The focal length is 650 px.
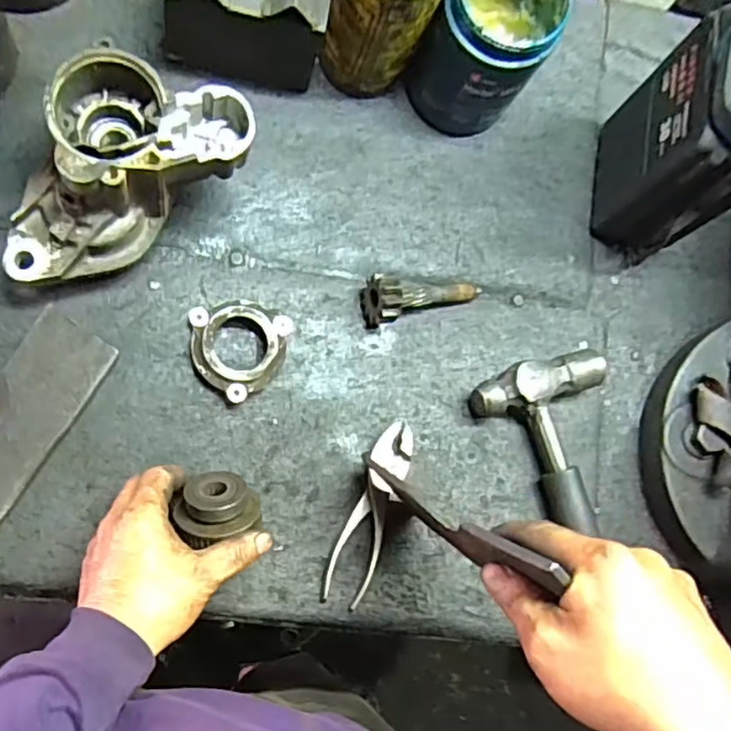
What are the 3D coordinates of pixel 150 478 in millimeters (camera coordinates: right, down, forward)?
(-148, 77, 421)

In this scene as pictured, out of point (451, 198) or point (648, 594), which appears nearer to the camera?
point (648, 594)

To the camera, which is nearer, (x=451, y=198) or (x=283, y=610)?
(x=283, y=610)

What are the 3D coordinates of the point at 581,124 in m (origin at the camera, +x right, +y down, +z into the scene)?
(0.181, -0.203, 0.664)

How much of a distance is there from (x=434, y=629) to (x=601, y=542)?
8.59 inches

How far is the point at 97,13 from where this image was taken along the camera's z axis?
0.559 meters

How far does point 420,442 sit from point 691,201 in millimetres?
266

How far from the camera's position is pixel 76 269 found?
0.475 metres

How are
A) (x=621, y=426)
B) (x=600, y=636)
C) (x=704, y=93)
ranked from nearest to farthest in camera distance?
(x=600, y=636), (x=704, y=93), (x=621, y=426)

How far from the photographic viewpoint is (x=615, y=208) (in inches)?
23.58

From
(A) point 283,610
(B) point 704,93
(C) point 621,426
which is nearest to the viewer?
(A) point 283,610

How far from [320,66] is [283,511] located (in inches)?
14.71

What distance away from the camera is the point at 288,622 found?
1.621 feet

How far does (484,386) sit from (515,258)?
0.412 ft

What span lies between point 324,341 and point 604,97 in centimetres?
34.8

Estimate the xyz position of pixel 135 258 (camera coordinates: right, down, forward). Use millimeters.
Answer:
(-180, -80, 499)

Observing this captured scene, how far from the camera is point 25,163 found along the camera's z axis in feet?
1.706

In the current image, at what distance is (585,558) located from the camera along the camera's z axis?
12.98 inches

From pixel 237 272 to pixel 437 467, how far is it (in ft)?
0.751

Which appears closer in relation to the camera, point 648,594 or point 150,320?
point 648,594

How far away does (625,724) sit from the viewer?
0.945ft

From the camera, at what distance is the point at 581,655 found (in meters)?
0.303

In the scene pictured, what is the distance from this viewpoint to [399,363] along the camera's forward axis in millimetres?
560
